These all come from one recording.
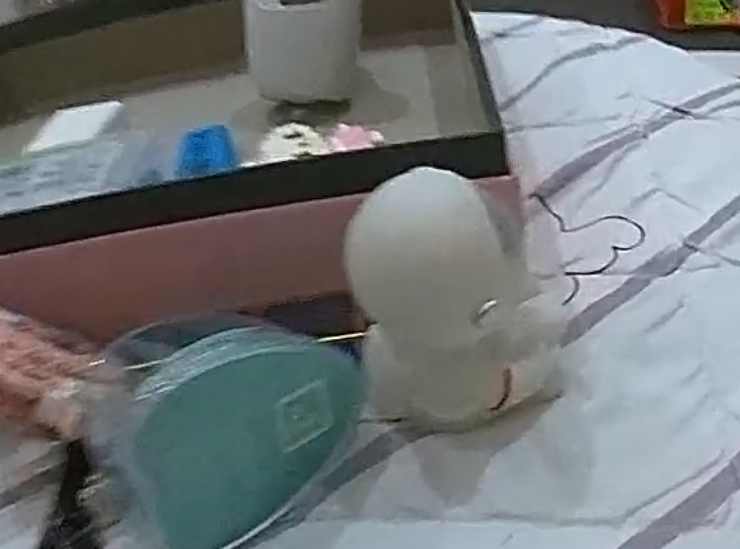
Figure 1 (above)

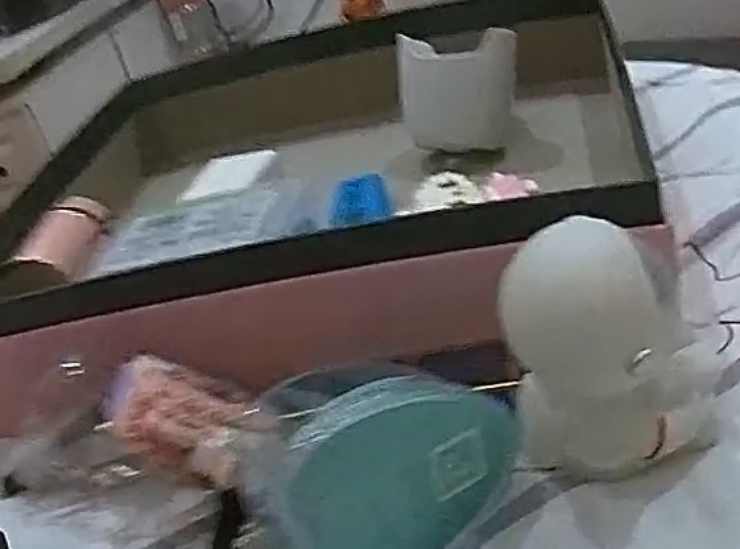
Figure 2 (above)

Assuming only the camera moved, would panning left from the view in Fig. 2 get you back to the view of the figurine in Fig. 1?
no
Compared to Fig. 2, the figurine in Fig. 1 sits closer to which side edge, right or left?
left
